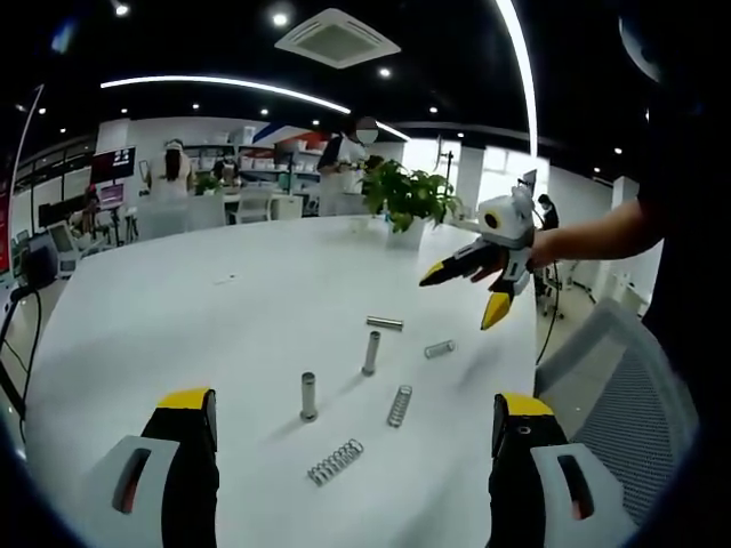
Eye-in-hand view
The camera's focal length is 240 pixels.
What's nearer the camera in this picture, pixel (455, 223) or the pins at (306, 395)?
pins at (306, 395)

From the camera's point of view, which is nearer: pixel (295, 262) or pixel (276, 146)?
pixel (295, 262)

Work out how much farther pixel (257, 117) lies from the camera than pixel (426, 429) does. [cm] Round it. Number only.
379

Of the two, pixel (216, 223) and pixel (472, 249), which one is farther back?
pixel (216, 223)

